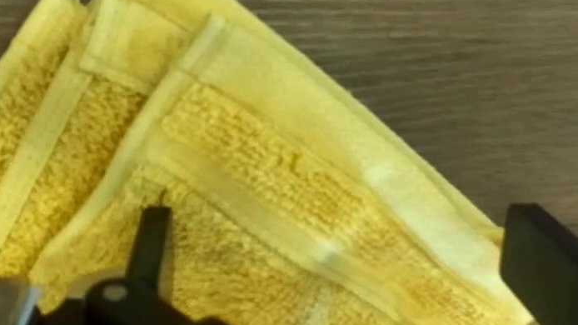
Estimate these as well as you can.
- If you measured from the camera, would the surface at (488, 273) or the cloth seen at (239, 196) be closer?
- The cloth seen at (239, 196)
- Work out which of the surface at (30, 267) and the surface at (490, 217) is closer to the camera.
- The surface at (30, 267)
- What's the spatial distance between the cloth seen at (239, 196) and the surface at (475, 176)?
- 3.2 inches
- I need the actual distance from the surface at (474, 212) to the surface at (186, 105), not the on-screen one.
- 3.5 inches
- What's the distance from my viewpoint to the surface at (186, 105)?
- 5.7 inches
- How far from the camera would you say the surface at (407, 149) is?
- 6.6 inches
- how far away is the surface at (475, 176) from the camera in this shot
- 7.7 inches
